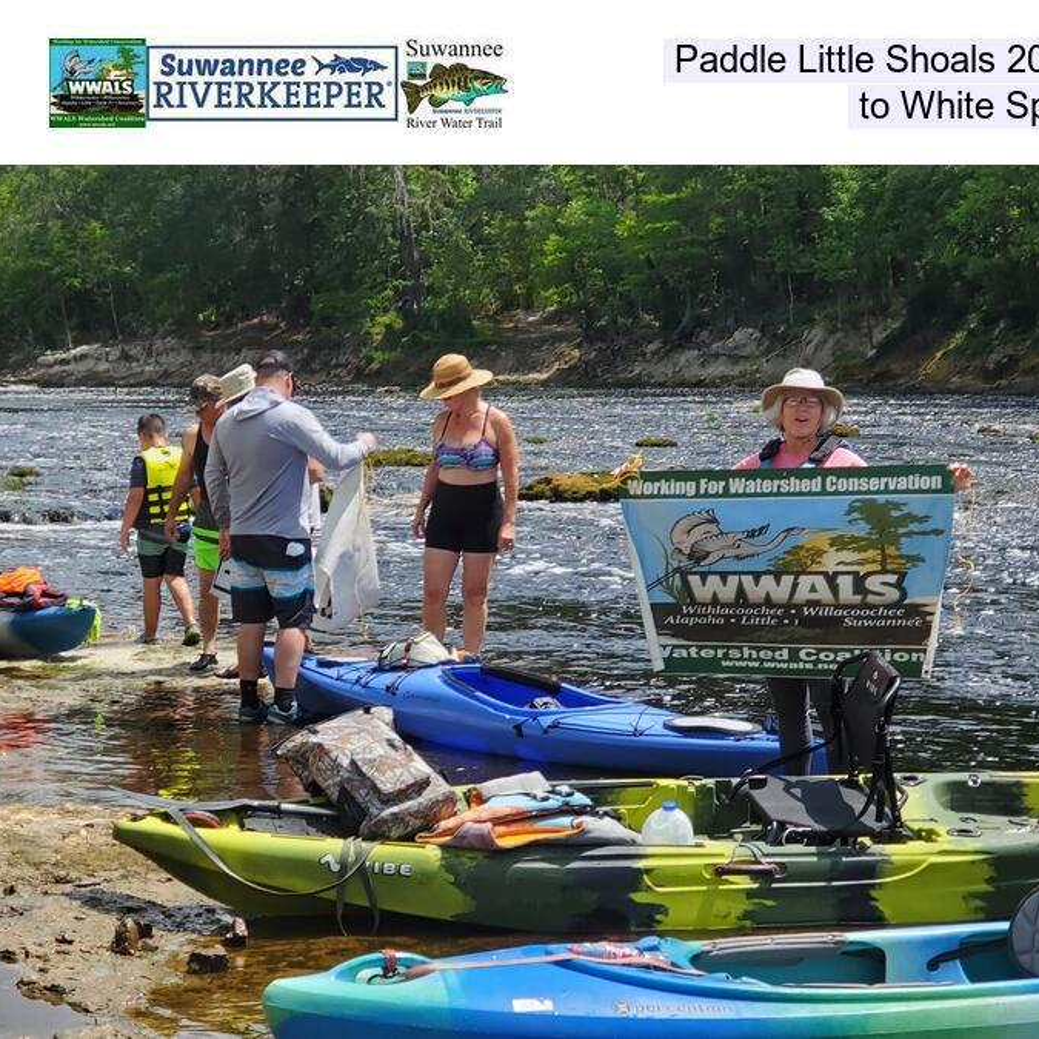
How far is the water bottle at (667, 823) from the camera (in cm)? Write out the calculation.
Opposite edges: (638, 837), (695, 837)
Physical size ≈ 19.0 cm
Apparent size = 695 - 638 = 57 px
Focal length ≈ 1800 px
Distance = focal length × physical size / apparent size = 1800 × 19.0 / 57 = 600.0 cm
